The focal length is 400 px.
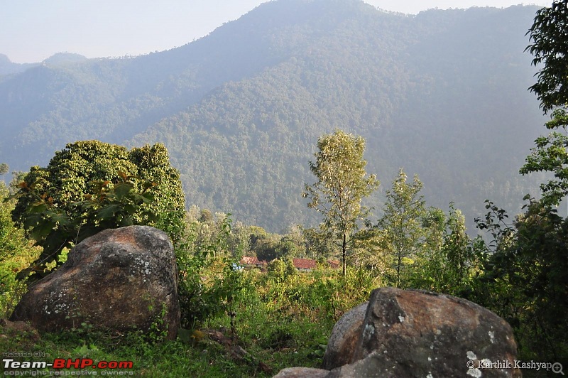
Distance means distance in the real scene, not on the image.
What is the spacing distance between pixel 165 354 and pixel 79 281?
60.6 inches

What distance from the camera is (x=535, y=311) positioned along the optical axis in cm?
552

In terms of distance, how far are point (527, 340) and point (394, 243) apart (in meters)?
22.1

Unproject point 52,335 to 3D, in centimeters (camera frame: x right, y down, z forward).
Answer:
(-286, 180, 494)

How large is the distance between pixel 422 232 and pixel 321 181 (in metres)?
7.52

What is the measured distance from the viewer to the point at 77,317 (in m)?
5.17

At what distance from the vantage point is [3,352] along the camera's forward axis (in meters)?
4.07

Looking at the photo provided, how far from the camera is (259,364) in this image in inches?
223

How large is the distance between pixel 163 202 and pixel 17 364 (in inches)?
124

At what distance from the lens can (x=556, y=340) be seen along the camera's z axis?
5.74 m

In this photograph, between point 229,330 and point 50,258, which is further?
point 229,330

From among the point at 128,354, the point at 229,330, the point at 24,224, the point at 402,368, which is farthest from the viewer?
the point at 229,330

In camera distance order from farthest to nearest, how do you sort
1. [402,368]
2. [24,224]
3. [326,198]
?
[326,198] → [24,224] → [402,368]

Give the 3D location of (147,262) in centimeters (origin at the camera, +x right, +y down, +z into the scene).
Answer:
(-192, 103, 562)

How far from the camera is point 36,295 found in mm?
5344

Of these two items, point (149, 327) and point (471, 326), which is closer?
point (471, 326)

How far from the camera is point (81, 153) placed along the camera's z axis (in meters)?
26.6

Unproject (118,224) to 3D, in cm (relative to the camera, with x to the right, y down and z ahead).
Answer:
(-266, 58, 643)

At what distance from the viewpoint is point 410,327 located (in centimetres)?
376

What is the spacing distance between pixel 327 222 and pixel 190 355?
65.2ft

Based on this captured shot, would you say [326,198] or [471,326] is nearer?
[471,326]

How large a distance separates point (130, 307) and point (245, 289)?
77.4 inches

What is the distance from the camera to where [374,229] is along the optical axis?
25812 mm
